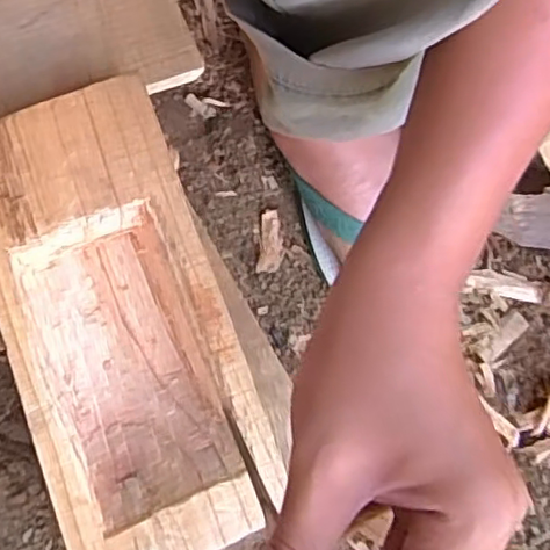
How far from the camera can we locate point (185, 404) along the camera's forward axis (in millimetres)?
435

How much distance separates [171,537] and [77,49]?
289 millimetres

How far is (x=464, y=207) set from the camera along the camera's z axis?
0.269 m

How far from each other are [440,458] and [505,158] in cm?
10.7

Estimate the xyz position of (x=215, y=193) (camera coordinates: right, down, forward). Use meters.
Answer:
(-0.045, -0.062, 0.540)

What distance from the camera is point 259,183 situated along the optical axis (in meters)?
0.537

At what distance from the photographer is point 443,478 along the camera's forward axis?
0.817ft

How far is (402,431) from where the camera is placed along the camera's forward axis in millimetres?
255

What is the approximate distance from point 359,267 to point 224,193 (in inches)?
10.88

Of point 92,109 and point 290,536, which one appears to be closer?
point 290,536

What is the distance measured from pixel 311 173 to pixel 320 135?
4.65 inches

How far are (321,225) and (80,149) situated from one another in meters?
0.188

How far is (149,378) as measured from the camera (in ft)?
1.438

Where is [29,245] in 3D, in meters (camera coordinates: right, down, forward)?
(-0.136, -0.017, 0.398)

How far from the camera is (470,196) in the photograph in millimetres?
268

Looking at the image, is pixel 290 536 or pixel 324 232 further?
pixel 324 232

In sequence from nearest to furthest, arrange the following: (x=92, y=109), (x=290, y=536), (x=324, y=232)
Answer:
(x=290, y=536) < (x=92, y=109) < (x=324, y=232)

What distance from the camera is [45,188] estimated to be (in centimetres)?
39.7

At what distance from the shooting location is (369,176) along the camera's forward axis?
1.626 feet

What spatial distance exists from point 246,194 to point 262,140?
0.043m

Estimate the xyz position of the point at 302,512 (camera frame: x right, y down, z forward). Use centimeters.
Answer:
(0.8, 7.7, 25.8)

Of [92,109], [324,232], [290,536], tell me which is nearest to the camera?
[290,536]
